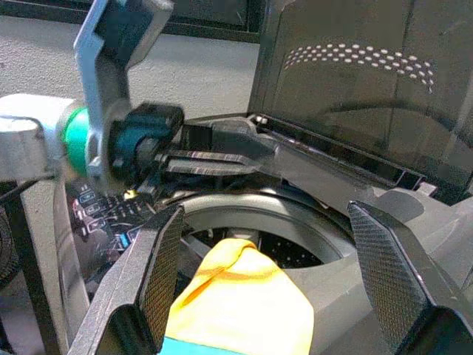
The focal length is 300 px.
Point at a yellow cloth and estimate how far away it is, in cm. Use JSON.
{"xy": [236, 296], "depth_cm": 19.6}
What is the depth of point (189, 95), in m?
0.739
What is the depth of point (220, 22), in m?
0.712
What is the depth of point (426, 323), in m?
0.067
